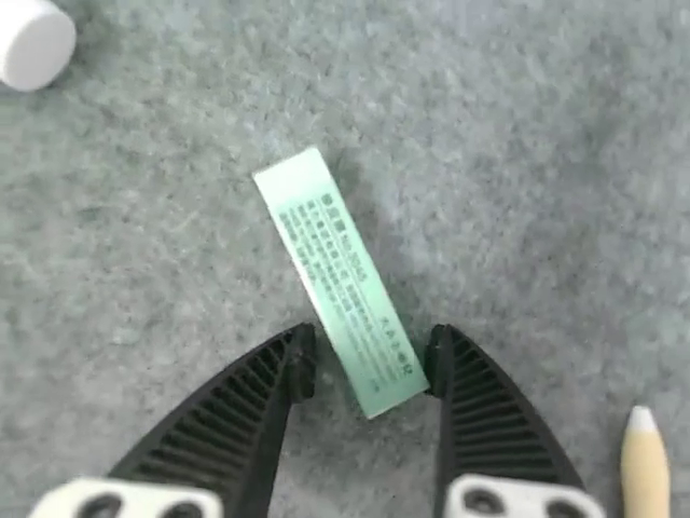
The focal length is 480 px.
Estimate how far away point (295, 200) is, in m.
0.12
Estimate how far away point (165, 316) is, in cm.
11.5
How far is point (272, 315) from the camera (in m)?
0.12
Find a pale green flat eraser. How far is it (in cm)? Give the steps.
Pixel: (340, 283)
Edges: (285, 160), (399, 404)
Apparent size = √((399 − 285)² + (404 − 160)²) = 269 px
Real size ≈ 6.5 cm
Distance from the camera = focal length × real size / apparent size = 480 × 6.5 / 269 = 11.6 cm
